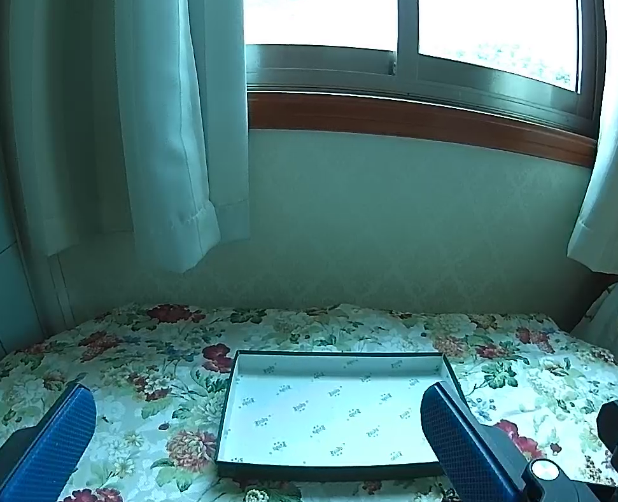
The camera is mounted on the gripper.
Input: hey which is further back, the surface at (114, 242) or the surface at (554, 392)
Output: the surface at (114, 242)
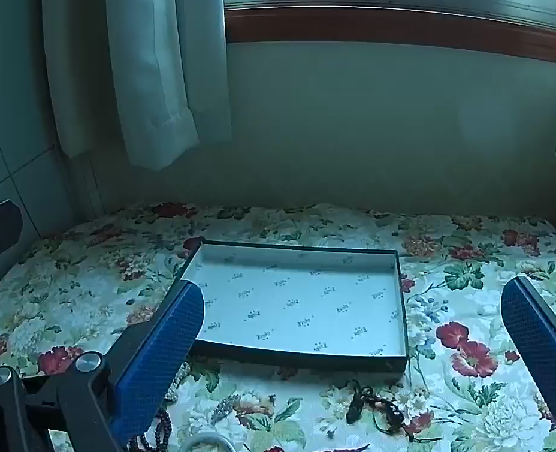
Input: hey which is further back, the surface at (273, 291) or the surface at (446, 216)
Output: the surface at (446, 216)
